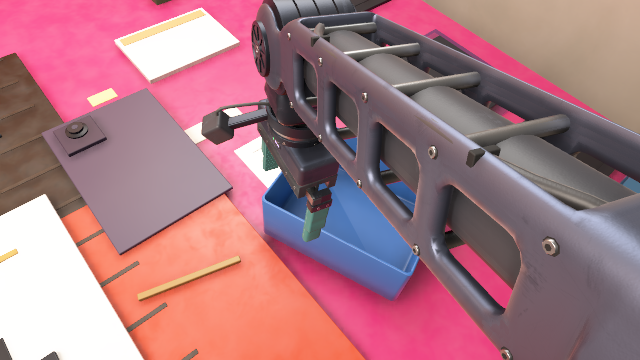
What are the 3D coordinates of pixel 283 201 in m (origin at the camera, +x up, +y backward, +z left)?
(-0.043, -0.850, 0.072)

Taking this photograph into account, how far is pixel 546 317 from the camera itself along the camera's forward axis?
0.131 meters

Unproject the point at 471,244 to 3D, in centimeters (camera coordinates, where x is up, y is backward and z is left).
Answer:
(-2.7, -17.7, -6.3)

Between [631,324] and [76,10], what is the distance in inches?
55.79

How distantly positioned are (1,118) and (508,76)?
1068mm

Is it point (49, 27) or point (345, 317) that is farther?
point (49, 27)

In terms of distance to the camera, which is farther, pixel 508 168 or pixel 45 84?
pixel 45 84

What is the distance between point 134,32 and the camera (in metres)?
1.156

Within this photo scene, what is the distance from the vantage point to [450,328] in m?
0.749

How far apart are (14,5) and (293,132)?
3.962ft

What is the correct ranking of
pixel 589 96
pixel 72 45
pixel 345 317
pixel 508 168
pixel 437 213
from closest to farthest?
pixel 508 168 → pixel 437 213 → pixel 345 317 → pixel 72 45 → pixel 589 96

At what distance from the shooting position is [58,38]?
3.671ft

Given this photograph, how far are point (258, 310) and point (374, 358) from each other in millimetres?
209

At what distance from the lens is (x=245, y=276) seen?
2.504 ft

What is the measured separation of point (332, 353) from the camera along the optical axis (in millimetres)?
698

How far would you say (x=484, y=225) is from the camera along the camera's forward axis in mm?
164

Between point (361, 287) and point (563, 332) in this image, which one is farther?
point (361, 287)

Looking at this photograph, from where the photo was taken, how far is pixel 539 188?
13.1 cm

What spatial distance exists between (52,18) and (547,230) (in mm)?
1384

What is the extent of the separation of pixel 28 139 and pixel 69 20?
440 mm

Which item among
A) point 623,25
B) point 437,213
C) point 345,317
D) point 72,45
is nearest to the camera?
point 437,213

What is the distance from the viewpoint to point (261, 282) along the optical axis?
2.490 ft

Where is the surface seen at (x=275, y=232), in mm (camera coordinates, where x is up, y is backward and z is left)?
(-97, -796, 83)
